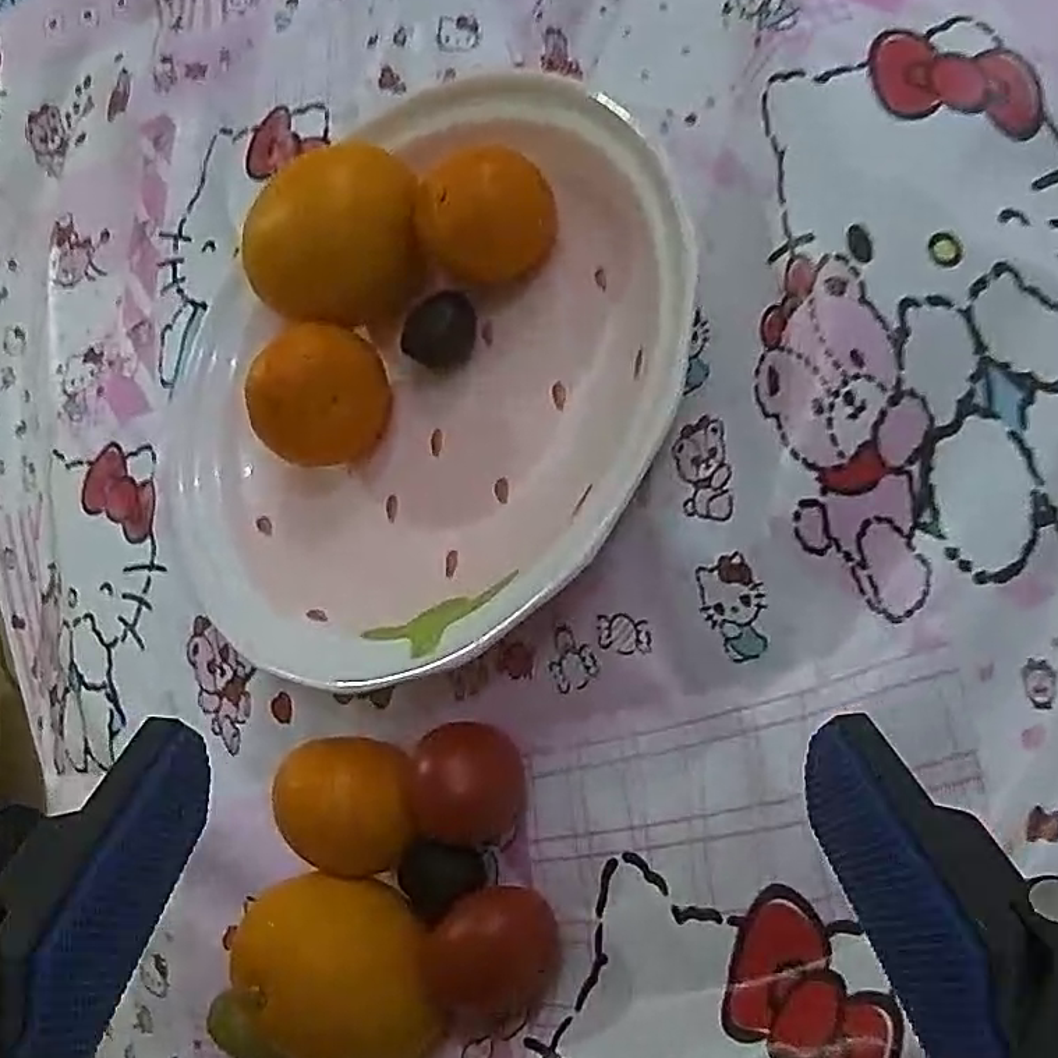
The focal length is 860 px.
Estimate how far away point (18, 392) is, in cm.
43.4
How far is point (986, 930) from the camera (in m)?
0.064
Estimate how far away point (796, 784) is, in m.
0.171
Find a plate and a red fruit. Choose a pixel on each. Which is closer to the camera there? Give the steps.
Plate: at (382, 572), depth ≈ 25.5 cm
Red fruit: at (467, 786), depth ≈ 20.5 cm
Compare the depths: 20.5 < 25.5
Closer: red fruit
